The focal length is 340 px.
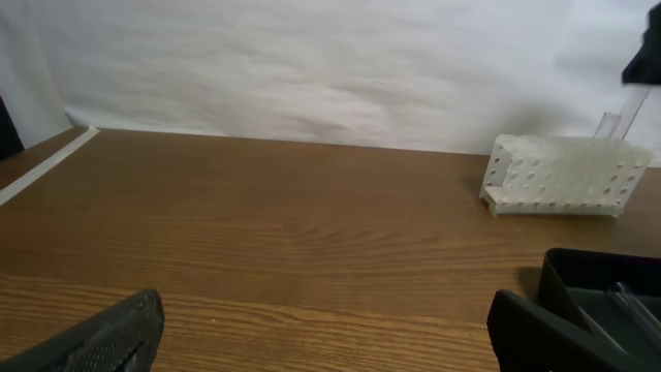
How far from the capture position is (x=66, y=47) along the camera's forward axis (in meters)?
0.605

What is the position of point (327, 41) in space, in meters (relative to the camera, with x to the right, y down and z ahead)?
(0.008, -0.242, 0.556)

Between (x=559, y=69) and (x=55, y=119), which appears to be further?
(x=55, y=119)

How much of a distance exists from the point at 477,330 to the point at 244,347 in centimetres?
20.0

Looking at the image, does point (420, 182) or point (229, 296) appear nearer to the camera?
point (229, 296)

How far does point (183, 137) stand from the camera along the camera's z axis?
64.5 centimetres

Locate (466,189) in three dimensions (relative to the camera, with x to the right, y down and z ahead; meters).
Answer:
(0.216, 0.004, 0.503)

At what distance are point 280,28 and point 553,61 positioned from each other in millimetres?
445

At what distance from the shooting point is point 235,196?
18.39 inches

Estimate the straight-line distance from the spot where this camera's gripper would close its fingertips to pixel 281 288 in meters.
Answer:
0.242

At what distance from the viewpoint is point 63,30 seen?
1.940 ft

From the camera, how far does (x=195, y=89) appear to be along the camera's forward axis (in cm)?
62.0

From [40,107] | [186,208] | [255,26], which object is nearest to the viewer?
[186,208]

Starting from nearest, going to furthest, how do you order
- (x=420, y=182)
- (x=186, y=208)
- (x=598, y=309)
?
(x=598, y=309), (x=186, y=208), (x=420, y=182)

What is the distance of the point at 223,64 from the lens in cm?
59.2

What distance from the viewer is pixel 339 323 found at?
0.292 meters

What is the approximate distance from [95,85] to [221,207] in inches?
16.52

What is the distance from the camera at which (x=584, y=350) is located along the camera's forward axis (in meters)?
0.064

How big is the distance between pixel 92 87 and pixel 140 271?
1.581 feet

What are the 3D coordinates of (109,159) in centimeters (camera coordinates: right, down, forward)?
(-35.6, -4.6, 55.6)

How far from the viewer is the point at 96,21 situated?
57.9 centimetres

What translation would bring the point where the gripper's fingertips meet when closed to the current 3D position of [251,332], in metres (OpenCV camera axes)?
(-0.061, 0.087, 0.186)

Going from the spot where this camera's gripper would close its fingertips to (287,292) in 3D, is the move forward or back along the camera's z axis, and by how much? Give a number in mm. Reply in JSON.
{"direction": "forward", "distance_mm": 225}

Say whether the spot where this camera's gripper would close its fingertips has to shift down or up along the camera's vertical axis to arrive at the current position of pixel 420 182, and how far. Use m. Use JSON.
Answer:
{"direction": "up", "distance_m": 0.043}

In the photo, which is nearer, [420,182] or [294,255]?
[294,255]

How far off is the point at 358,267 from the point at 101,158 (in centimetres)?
47.7

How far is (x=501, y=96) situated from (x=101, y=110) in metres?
0.750
